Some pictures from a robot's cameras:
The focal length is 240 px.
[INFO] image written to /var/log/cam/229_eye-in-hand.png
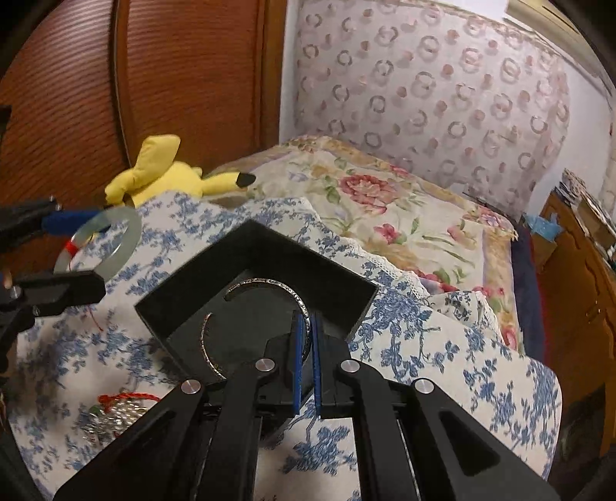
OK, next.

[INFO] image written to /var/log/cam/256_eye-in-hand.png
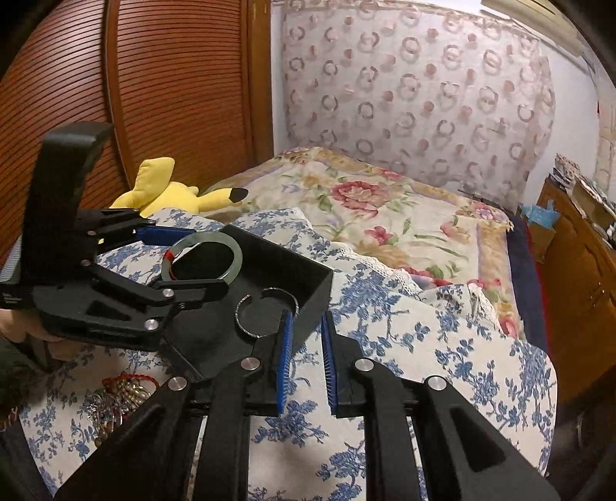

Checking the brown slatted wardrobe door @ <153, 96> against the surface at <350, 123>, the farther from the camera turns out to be the surface at <350, 123>.
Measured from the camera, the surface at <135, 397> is 15cm away.
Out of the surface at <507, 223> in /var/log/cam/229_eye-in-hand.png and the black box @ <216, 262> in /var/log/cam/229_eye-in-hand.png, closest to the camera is the black box @ <216, 262> in /var/log/cam/229_eye-in-hand.png.
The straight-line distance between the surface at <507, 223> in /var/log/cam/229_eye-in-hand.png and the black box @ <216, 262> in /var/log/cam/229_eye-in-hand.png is 134cm.
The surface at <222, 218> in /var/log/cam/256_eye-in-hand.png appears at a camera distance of 75cm.
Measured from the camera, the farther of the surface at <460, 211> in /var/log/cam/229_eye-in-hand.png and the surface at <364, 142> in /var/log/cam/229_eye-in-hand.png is the surface at <364, 142> in /var/log/cam/229_eye-in-hand.png.
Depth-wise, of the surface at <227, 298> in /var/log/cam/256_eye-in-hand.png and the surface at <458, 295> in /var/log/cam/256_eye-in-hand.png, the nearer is the surface at <227, 298> in /var/log/cam/256_eye-in-hand.png.
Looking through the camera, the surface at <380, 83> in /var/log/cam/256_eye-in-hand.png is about 139cm away.
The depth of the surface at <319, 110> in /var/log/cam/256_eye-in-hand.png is 177cm.
